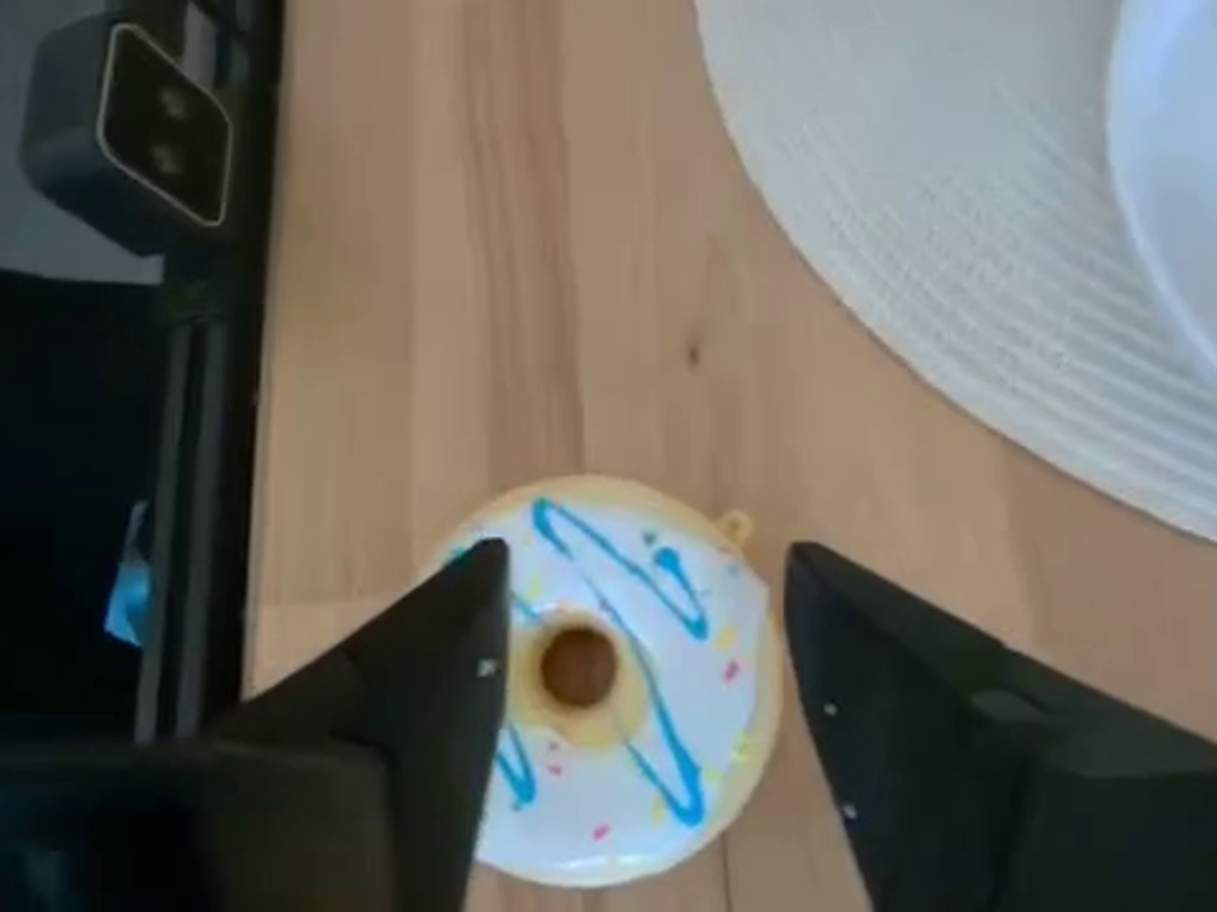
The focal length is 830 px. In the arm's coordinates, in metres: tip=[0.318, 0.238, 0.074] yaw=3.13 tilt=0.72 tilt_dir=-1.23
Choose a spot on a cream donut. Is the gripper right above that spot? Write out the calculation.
Cream donut: pixel (604, 685)
Where the gripper would land: (718, 630)
Offset right in the image ≈ -0.024 m
Offset up in the image ≈ -0.010 m
Image right, in the arm's axes = (cos(yaw), sin(yaw)) = (cos(3.13), sin(3.13)) = (-1.000, 0.012)
Image up, in the arm's axes = (-sin(yaw), cos(yaw)) = (-0.012, -1.000)
Move = offset right × image right + offset up × image up = -0.024 × (-1.000, 0.012) + (-0.010) × (-0.012, -1.000) = (0.024, 0.010) m
Goal = tip + move = (0.318, 0.238) + (0.024, 0.010) = (0.342, 0.248) m
Length of the move = √(0.024² + 0.010²) = 0.026 m
Lined up (within 0.02 m)? 0.026 ≥ 0.02, so no
